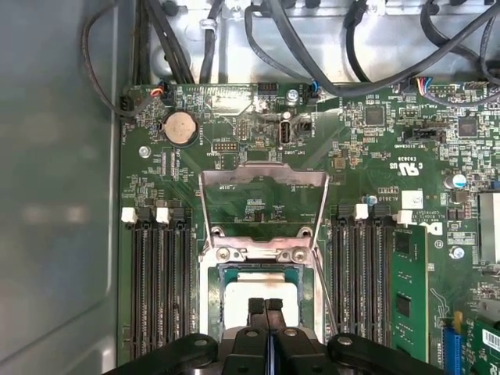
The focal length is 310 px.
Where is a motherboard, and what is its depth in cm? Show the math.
Pixel: (242, 175)
Edges: (122, 222), (494, 231)
Size in pixels = sqrt((494 - 122)^2 + (231 - 222)^2) = 372 px
Actual size: about 22.0 cm
Distance = focal length * actual size / size in pixels = 310 * 22.0 / 372 = 18.3 cm
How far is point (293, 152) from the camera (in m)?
0.196
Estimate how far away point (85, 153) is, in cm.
16.4
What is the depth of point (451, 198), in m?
0.190
